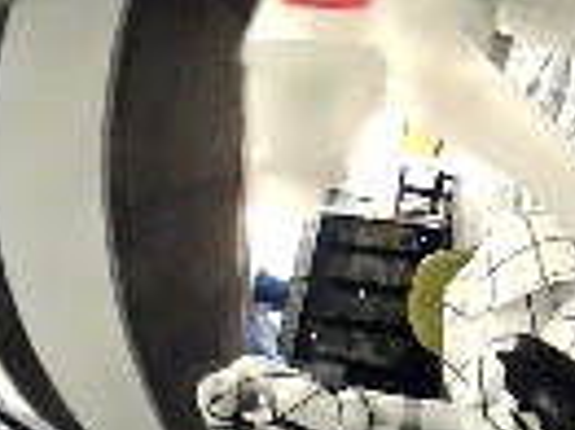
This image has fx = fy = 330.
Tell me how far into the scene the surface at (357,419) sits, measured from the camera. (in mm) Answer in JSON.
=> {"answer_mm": 538}
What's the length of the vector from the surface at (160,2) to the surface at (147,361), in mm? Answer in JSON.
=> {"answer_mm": 2182}
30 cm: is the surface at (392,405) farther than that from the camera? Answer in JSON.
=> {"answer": true}
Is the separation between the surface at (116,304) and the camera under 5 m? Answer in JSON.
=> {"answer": true}
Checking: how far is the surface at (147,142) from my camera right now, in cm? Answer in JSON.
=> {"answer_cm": 195.1}
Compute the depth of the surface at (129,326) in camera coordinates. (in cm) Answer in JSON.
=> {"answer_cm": 196.6}
